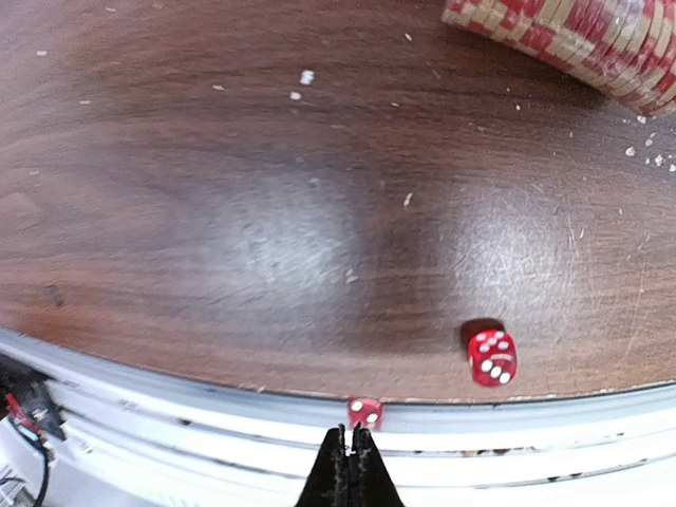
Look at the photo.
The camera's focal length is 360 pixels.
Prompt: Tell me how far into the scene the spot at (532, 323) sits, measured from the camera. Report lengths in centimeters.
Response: Somewhere near 12.1cm.

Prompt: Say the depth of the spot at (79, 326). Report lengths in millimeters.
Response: 162mm, roughly.

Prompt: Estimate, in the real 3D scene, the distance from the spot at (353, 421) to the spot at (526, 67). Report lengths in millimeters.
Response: Somewhere around 155mm.

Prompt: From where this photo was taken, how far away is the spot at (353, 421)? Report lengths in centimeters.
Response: I'd say 14.8cm.

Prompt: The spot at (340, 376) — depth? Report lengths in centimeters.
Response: I'd say 14.1cm.

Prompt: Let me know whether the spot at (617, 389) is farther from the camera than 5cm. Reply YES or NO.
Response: YES

